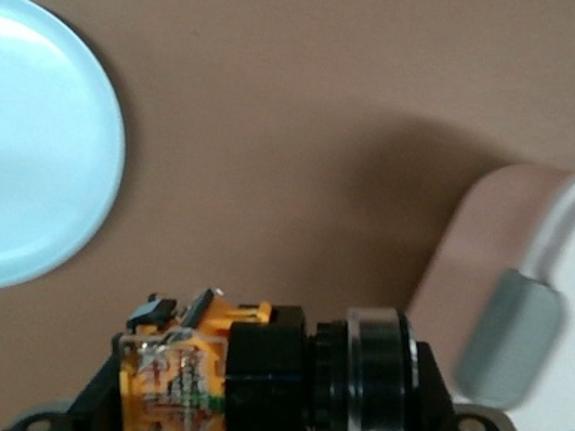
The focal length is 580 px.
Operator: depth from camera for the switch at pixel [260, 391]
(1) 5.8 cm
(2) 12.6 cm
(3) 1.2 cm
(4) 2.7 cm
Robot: 2
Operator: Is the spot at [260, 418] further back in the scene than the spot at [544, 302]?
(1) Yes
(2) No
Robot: 2
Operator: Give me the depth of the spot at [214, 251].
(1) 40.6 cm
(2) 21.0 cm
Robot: 1
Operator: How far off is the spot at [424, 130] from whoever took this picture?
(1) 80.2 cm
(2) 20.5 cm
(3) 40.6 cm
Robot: 3
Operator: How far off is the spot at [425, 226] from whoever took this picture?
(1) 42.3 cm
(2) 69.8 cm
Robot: 1
